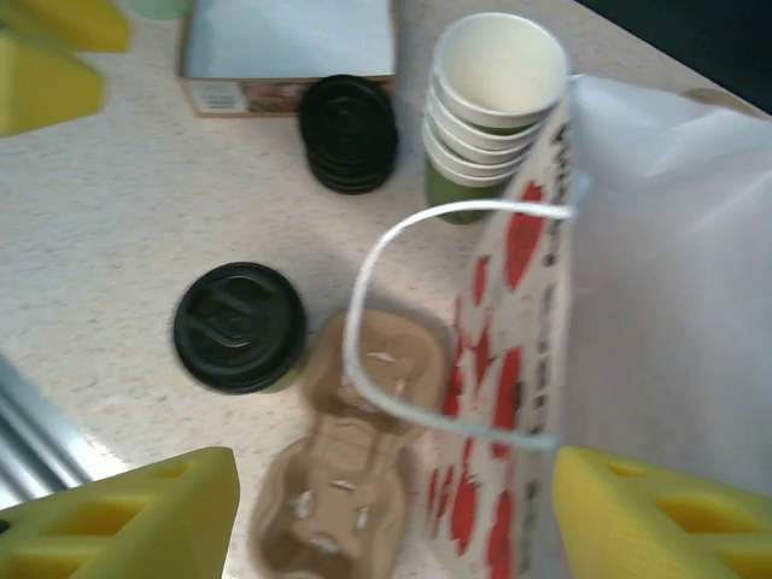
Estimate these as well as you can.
true width of the lid @ (239, 320) (meters):
0.082
the brown pulp cup carrier @ (328, 519) distance from the lid @ (239, 320) (meters):
0.181
farther object (the lid @ (239, 320) | the brown pulp cup carrier):
brown pulp cup carrier
